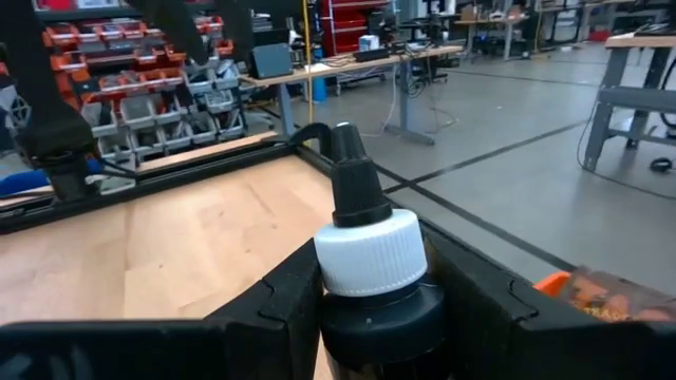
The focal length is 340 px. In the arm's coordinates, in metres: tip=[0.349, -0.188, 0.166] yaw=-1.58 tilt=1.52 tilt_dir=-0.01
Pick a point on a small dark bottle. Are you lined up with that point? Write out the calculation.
Small dark bottle: at (369, 248)
Going straight down, the gripper lands at: (372, 249)
Gap right in the picture ≈ -0.002 m
Gap up in the picture ≈ -0.024 m
Picture right, in the arm's axes = (cos(yaw), sin(yaw)) = (cos(-1.58), sin(-1.58)) = (-0.009, -1.000)
Picture up, in the arm's axes = (-sin(yaw), cos(yaw)) = (1.000, -0.009)
Move = gap right × picture right + gap up × picture up = -0.002 × (-0.009, -1.000) + (-0.024) × (1.000, -0.009) = (-0.024, 0.002) m
New position = tip + move = (0.349, -0.188) + (-0.024, 0.002) = (0.325, -0.186) m
Length of the move = √((-0.024)² + 0.002²) = 0.024 m
Lined up (within 0.02 m)? 0.024 ≥ 0.02, so no
